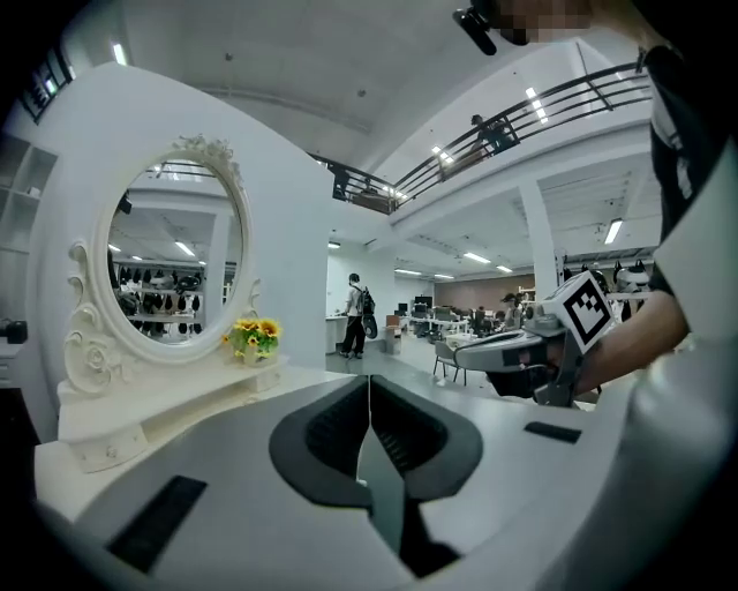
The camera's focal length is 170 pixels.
i need the depth for point (x=240, y=237)
Roughly is fine. Spell it out.

five hundred fifty-five millimetres

What's the range from the camera to point (x=306, y=259)? Roughly is fine. Spell it out.

nine hundred ninety-seven millimetres

Between point (x=488, y=286) and point (x=373, y=192), what's closest to the camera?

point (x=373, y=192)

Looking at this photo, what's the depth of point (x=251, y=159)? Roughly is fine. Spell it out.

seven hundred fifty-seven millimetres

